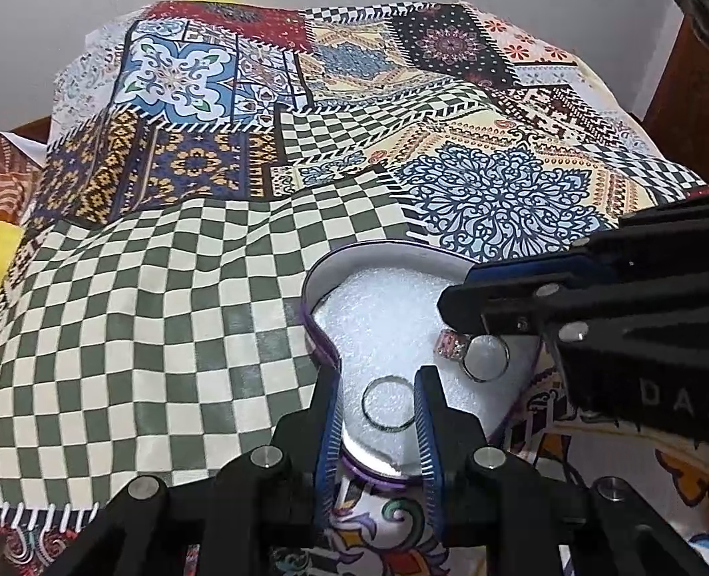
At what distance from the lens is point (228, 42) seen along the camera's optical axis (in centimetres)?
40.3

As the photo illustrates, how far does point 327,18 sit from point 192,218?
1.816ft

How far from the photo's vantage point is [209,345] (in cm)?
17.9

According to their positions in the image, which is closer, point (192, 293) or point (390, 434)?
point (390, 434)

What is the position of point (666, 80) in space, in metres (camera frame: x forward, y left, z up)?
(1.398, -1.545, 1.038)

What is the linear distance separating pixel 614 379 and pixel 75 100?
0.49 meters

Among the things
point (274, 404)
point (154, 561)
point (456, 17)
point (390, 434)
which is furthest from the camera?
point (456, 17)

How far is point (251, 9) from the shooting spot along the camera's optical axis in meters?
0.55

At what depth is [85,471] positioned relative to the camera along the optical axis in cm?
13.7

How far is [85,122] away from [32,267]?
20.7 cm

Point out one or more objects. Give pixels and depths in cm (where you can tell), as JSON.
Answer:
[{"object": "heart-shaped box", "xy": [327, 274], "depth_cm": 17.5}, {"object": "plain ring", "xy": [390, 404]}]

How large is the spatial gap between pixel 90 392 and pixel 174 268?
0.258ft

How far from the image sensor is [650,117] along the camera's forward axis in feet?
5.21

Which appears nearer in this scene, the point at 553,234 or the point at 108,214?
the point at 553,234

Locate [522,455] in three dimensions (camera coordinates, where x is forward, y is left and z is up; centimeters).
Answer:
(14.6, -6.7, -6.8)

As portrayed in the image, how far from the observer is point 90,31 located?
87.3cm

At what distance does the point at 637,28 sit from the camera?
1288mm

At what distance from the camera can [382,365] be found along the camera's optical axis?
15.6 cm
